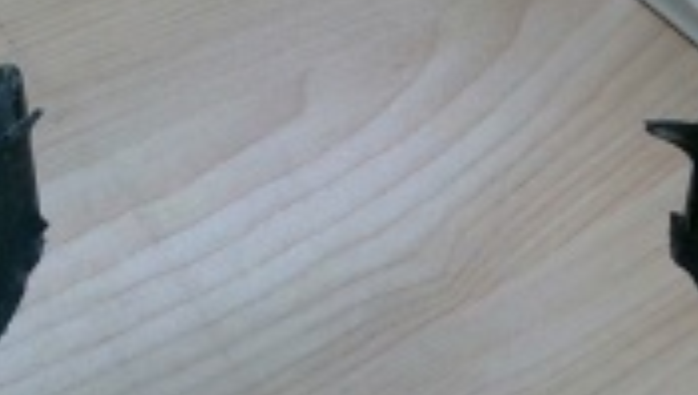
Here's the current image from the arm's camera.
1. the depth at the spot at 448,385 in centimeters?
20.9
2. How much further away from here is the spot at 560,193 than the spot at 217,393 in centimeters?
4.8
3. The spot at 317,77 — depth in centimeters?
25.7
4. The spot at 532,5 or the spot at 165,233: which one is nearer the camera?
spot at 165,233
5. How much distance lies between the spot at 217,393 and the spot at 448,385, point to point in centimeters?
5.4
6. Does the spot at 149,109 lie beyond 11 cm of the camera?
Yes.
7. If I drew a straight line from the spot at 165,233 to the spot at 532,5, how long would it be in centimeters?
14.8
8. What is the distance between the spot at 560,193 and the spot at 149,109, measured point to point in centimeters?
11.8
